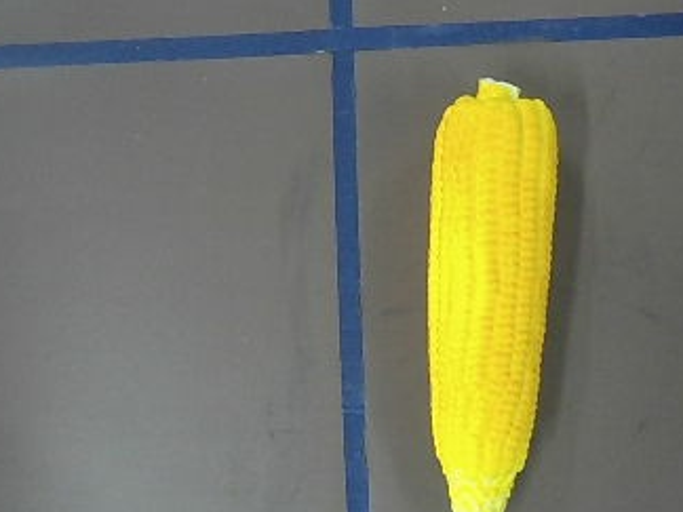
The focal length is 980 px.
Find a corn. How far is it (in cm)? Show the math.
Position in the image: (494, 167)
Edges: (429, 309), (544, 317)
Size in the image = √((544 − 429)² + (317 − 309)²) = 115 px
Physical size ≈ 4.5 cm
Distance from the camera = focal length × physical size / size in the image = 980 × 4.5 / 115 = 38.3 cm
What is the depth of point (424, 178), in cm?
42.0
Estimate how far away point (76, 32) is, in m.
0.423
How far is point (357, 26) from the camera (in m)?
0.419
